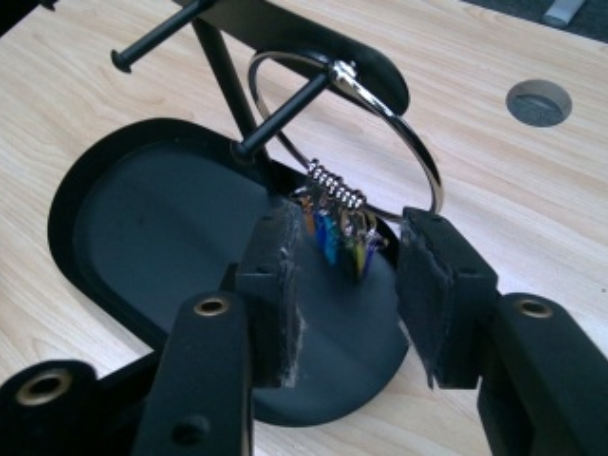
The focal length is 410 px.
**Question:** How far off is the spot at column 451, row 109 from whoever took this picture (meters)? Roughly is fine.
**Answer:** Roughly 0.34 m

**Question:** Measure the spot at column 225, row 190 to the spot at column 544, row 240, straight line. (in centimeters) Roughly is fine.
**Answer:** Roughly 24 cm

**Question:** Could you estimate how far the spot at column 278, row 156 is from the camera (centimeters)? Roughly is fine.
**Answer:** Roughly 35 cm

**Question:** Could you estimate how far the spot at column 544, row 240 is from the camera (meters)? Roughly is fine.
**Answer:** Roughly 0.28 m

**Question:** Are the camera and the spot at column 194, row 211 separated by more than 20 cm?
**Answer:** Yes

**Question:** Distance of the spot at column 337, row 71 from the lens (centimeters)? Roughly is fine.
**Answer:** Roughly 12 cm

